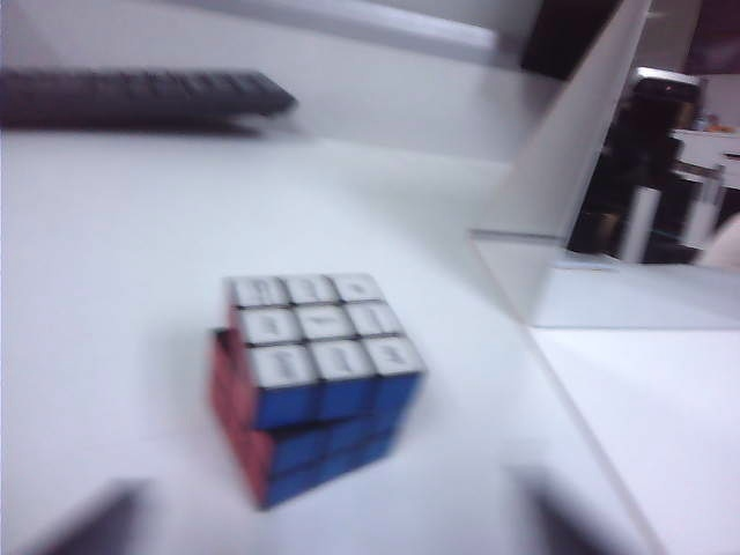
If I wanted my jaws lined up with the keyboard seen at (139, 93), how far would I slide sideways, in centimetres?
left by 17.7
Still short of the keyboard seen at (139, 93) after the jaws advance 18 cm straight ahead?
yep
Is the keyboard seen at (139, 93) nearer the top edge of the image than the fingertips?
yep
